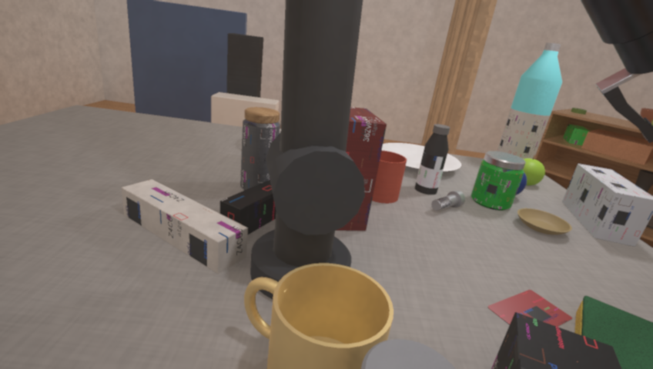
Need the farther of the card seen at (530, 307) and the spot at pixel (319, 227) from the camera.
the card seen at (530, 307)
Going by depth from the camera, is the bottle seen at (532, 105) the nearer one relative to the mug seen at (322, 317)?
nope
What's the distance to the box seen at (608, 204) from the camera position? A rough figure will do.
about 602 mm
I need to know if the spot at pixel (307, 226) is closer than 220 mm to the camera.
nope
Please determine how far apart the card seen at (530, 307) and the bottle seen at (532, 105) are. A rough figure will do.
about 580 mm
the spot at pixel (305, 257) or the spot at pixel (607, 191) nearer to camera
the spot at pixel (305, 257)
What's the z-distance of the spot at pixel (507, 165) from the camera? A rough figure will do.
about 646 mm
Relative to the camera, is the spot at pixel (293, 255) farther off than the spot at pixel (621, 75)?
nope
